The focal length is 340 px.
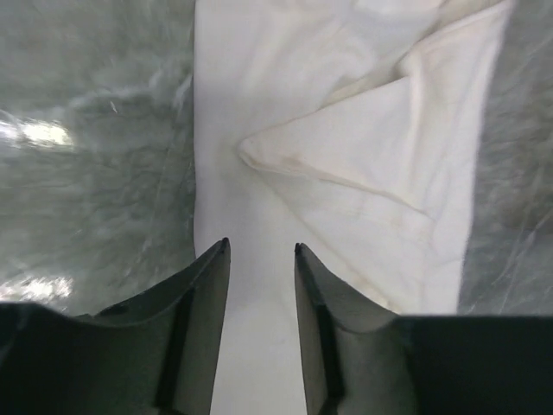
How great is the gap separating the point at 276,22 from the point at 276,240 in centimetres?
14.3

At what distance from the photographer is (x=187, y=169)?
0.207 meters

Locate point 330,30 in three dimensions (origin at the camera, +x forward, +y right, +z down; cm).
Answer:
(22.3, 3.7, -11.9)

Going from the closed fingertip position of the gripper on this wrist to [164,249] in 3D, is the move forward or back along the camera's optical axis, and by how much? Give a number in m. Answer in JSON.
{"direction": "forward", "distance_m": 0.061}

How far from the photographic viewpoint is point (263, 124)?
0.222m

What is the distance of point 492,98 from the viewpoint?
32.0 centimetres

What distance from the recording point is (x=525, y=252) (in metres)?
0.402

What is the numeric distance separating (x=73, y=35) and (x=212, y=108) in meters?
0.078

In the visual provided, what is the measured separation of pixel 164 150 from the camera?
0.652 ft

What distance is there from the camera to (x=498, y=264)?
1.247 ft

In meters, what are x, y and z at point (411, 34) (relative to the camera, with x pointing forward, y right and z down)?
(0.251, 0.102, -0.132)

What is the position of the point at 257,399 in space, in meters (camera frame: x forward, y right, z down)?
(0.263, -0.014, 0.149)

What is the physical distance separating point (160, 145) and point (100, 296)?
0.096 metres

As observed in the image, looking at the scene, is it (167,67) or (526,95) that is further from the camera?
(526,95)

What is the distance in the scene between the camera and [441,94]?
0.266 metres

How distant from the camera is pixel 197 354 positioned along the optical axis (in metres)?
0.091

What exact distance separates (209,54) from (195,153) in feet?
0.194

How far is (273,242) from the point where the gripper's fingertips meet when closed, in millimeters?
93

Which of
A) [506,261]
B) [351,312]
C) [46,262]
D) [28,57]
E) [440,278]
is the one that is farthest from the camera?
[506,261]

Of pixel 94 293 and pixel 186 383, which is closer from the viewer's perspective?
pixel 186 383

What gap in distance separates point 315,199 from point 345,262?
0.060 metres

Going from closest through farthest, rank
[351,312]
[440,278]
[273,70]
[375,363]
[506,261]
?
[375,363], [351,312], [273,70], [440,278], [506,261]

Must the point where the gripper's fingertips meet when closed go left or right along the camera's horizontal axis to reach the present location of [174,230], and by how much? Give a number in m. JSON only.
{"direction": "left", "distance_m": 0.056}

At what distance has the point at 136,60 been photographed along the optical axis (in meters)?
0.183

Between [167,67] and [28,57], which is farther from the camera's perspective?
[167,67]

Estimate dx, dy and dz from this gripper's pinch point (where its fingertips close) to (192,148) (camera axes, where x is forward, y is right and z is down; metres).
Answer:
(0.056, -0.045, -0.055)

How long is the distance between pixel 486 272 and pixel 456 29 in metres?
0.259
